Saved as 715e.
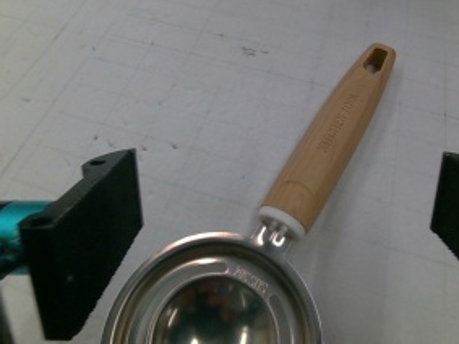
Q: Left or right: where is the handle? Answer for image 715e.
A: right
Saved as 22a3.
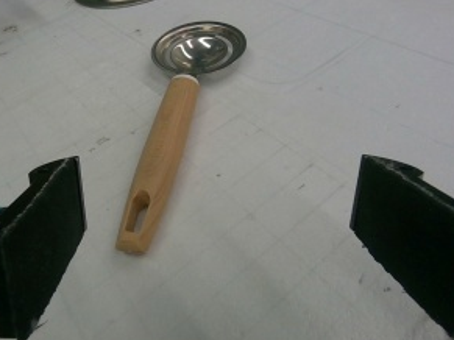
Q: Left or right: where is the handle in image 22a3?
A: left
